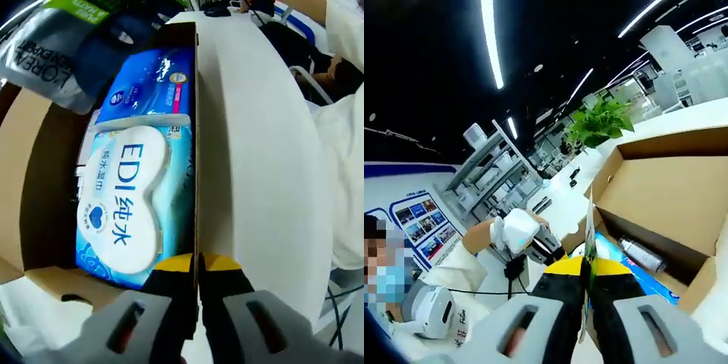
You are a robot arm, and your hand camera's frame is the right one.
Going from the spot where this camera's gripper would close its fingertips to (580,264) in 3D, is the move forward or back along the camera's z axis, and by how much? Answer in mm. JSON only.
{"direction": "back", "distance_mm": 28}

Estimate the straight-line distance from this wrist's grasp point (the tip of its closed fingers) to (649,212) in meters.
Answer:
0.14

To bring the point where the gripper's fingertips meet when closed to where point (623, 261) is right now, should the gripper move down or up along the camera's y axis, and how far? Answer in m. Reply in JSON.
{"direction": "down", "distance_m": 0.074}

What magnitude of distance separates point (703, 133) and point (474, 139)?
279.6 centimetres

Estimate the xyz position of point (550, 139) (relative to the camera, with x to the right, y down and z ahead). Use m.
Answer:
(0.110, -1.436, 5.271)

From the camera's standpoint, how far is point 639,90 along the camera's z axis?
12.875 ft

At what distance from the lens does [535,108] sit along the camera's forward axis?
4.80 m

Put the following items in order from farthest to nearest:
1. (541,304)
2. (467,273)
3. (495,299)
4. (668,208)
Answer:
(495,299)
(467,273)
(668,208)
(541,304)

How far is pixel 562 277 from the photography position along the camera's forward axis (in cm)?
8.1

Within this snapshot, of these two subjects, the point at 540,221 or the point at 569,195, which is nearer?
the point at 540,221

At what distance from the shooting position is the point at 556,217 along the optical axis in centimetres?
78.0

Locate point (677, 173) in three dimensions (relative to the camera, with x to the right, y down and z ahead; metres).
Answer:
(0.199, -0.014, 0.185)

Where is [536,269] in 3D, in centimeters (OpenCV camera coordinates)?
(-4.7, 30.6, 51.2)

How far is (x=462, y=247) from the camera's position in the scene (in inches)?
18.54

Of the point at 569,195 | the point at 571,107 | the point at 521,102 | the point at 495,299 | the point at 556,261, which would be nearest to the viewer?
the point at 556,261

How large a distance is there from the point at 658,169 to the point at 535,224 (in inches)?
9.82

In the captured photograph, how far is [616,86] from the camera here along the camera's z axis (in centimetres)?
426.8

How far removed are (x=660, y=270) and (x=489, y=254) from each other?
8.982 ft

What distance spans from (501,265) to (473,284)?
2.30 meters

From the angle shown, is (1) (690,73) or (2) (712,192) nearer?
(2) (712,192)

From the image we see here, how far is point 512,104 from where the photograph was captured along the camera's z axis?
378.6 cm

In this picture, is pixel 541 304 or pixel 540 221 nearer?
pixel 541 304

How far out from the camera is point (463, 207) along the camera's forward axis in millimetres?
2736

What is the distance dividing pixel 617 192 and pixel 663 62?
5492mm

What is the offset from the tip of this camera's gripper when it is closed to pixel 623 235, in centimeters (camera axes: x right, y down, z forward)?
(13.5, 6.8, 20.4)

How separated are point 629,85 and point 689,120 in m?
5.00

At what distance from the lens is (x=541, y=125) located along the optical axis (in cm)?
526.5
